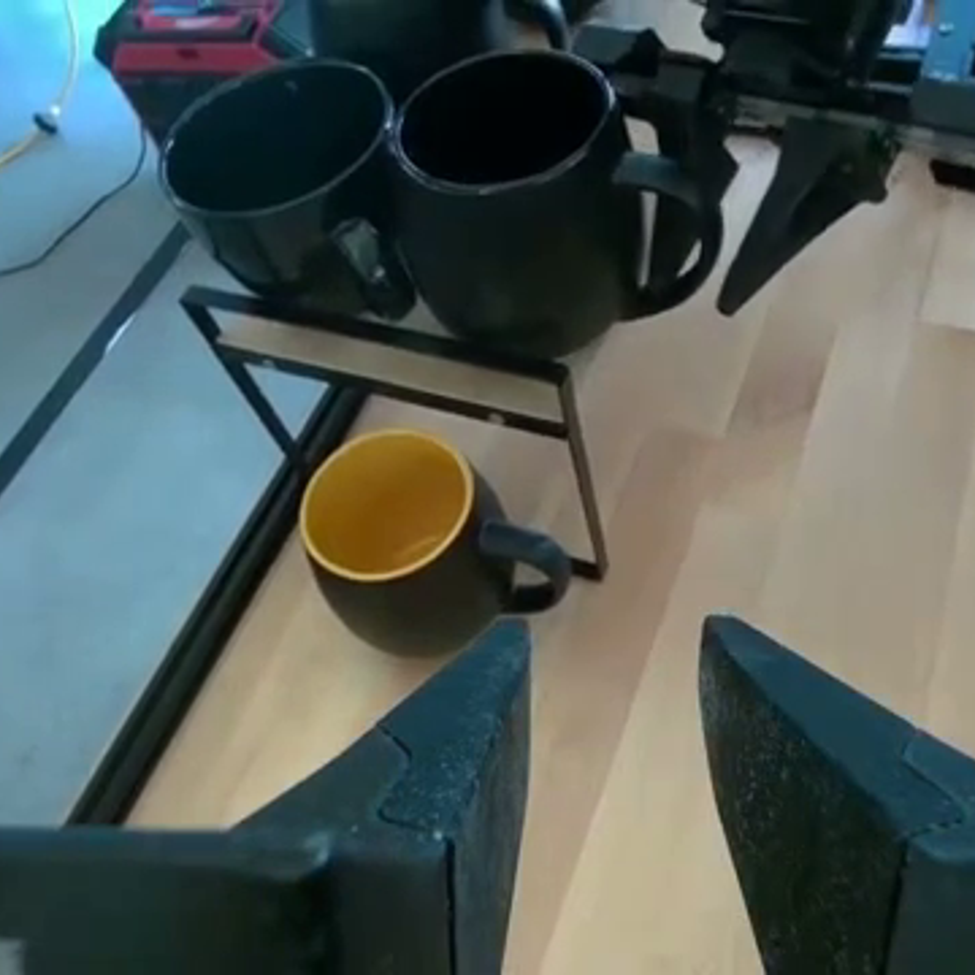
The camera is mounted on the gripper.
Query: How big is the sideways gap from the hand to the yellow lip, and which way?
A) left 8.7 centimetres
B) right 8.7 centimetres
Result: A
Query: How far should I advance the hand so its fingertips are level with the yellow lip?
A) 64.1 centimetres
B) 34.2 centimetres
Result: B
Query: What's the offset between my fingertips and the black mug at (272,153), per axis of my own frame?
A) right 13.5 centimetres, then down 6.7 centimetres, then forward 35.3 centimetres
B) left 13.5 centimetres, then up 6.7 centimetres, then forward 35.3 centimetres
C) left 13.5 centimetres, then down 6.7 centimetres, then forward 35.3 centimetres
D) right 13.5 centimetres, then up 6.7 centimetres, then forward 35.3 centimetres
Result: B
